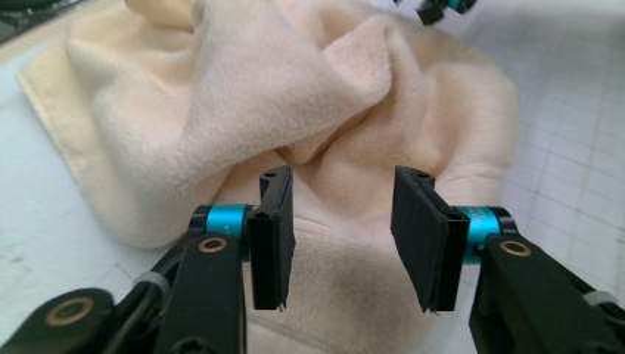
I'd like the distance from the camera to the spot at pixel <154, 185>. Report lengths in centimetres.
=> Somewhere near 16.7 cm.
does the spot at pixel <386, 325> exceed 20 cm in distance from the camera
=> No
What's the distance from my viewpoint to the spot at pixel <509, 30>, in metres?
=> It's roughly 0.309 m from the lens.
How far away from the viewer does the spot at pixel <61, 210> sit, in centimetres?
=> It's about 20.6 cm away.
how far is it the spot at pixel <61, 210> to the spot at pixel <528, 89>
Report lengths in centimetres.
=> My estimate is 35.5 cm.
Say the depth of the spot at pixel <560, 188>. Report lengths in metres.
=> That's 0.203 m.
